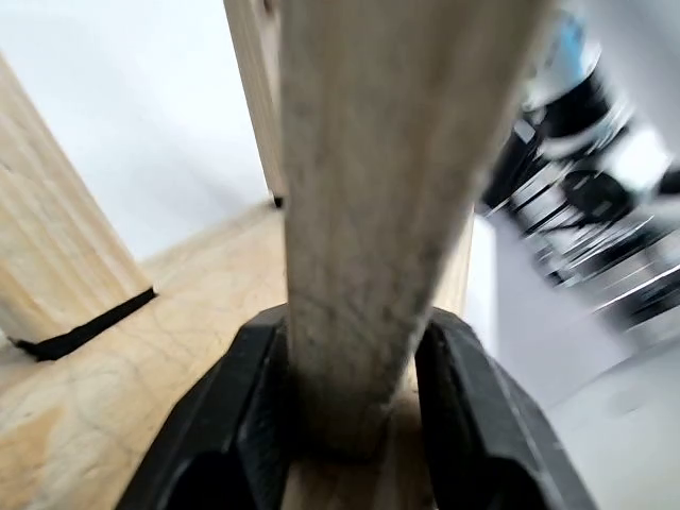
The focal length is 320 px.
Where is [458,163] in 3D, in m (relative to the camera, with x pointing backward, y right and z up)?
(-0.047, 0.016, 0.017)

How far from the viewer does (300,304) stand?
5.9 centimetres

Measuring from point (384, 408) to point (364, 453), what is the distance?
1.7cm

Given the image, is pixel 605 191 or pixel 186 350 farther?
pixel 605 191

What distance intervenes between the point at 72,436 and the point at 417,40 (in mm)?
101

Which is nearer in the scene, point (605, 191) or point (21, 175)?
point (21, 175)

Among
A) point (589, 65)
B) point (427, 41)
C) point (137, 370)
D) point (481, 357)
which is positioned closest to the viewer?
point (427, 41)

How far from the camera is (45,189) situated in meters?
0.075

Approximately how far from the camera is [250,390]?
5.6 centimetres

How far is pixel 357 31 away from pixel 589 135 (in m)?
0.299

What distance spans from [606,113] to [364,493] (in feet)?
1.038

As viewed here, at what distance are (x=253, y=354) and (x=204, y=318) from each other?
0.048m

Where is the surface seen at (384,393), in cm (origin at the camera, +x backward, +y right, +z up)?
(-6.6, 0.7, -2.4)

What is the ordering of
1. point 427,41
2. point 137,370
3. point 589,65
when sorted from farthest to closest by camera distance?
point 589,65 > point 137,370 > point 427,41

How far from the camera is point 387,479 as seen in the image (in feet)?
0.246

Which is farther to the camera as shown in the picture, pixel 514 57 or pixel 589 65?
pixel 589 65

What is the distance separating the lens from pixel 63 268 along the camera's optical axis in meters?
0.079

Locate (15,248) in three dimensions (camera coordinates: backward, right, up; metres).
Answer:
(-0.070, -0.074, 0.007)

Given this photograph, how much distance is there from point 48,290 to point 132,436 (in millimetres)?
40

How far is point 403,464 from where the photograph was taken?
0.255 ft

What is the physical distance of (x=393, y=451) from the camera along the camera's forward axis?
0.262ft

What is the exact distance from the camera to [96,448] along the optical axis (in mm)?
70

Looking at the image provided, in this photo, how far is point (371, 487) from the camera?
0.242 feet
